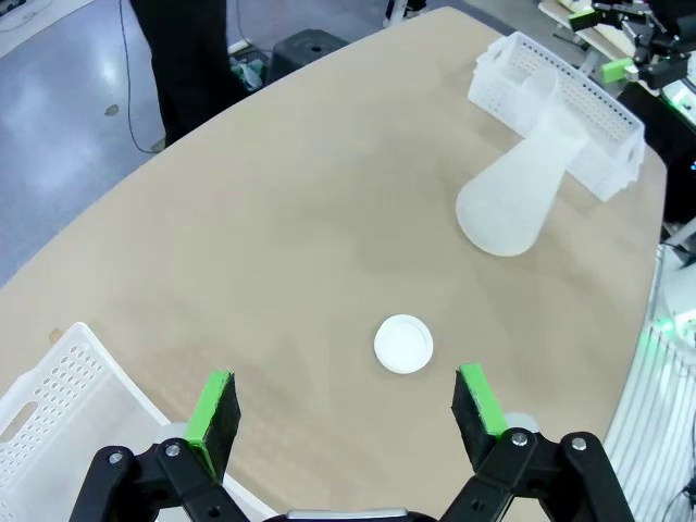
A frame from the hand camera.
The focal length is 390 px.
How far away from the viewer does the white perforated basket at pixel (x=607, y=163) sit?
0.46 m.
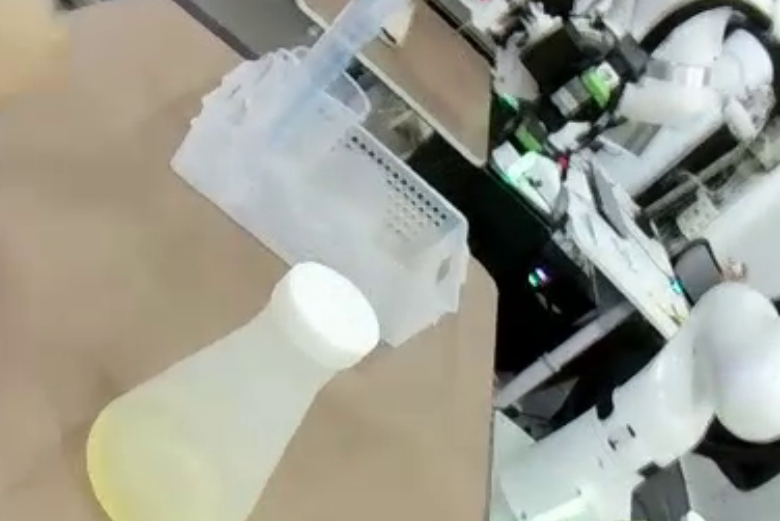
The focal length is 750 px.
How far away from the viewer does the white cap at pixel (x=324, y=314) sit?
0.33 m.
